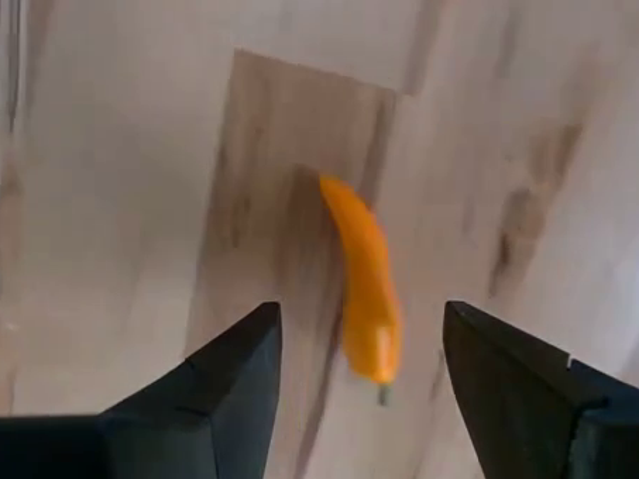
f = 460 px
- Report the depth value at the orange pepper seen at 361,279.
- 12.3 centimeters
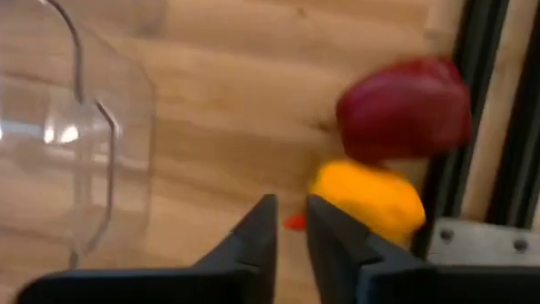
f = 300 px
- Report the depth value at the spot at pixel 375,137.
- 19.9 centimeters
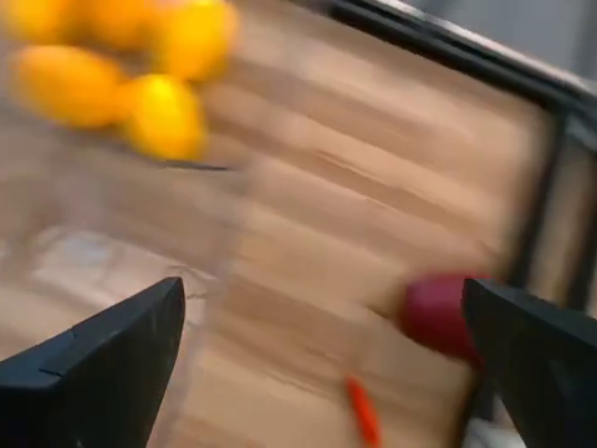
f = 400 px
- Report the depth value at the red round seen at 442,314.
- 29.6 centimeters
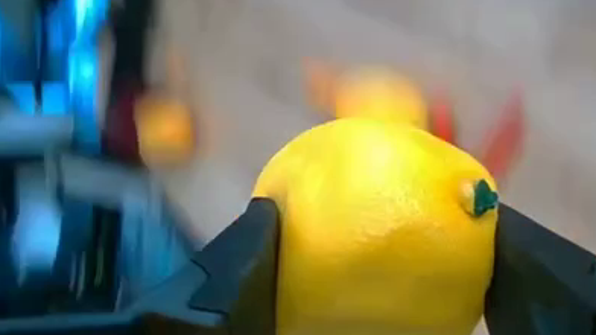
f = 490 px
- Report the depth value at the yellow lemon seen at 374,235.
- 8.7 centimeters
